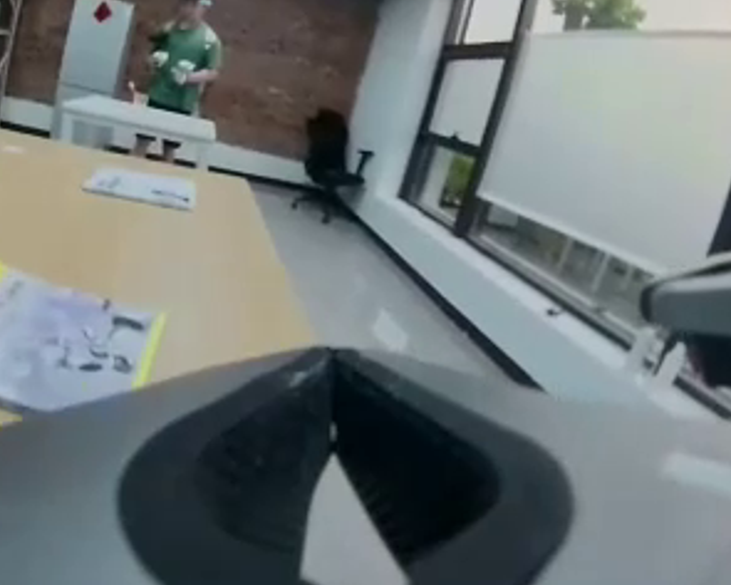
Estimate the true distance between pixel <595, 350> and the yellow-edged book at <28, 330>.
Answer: About 6.2 ft, straight-line.
